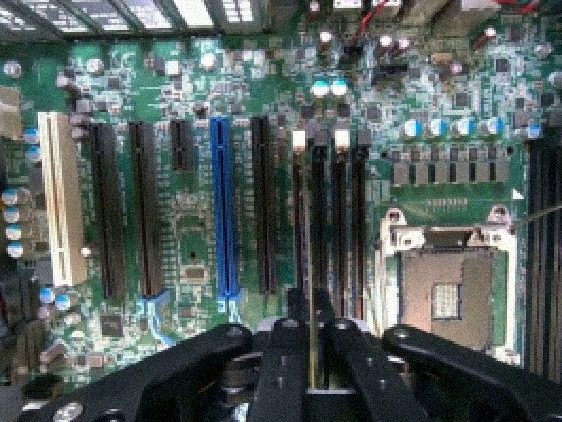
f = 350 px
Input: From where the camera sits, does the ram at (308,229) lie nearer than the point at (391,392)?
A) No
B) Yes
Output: A
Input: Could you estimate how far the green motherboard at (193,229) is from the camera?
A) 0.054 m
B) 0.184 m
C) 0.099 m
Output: B
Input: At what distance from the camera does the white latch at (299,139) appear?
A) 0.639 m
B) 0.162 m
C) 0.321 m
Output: B
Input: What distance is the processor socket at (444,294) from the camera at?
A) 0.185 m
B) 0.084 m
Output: A
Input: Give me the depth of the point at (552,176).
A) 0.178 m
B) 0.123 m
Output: A
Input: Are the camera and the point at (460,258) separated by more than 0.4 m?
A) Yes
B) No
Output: B
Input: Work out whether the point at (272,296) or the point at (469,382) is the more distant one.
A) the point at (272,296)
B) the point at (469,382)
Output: A
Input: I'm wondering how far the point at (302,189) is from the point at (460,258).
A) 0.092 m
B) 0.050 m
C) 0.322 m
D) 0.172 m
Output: A
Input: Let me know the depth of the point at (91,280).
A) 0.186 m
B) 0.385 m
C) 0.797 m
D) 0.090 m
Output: A
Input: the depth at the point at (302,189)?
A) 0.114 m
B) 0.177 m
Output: B
